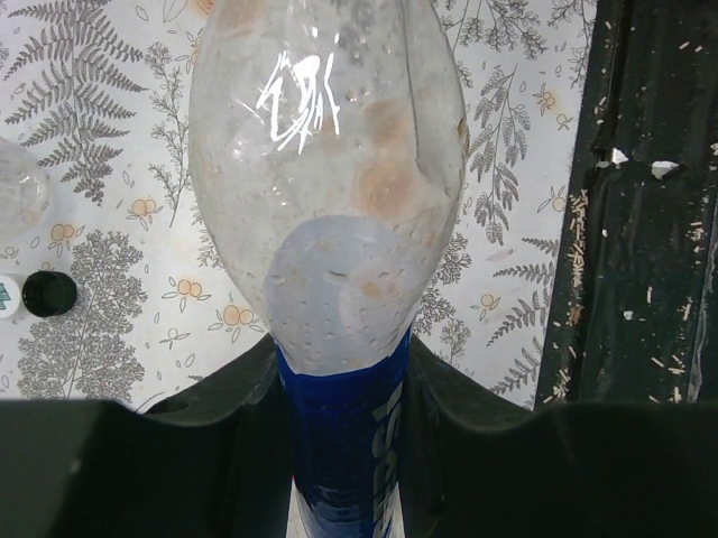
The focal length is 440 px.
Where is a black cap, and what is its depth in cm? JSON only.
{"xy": [48, 290], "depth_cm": 29.1}
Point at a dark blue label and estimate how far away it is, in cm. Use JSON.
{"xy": [344, 415], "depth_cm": 8.9}
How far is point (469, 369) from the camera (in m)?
0.27
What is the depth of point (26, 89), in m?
0.29
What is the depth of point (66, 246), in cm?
29.3
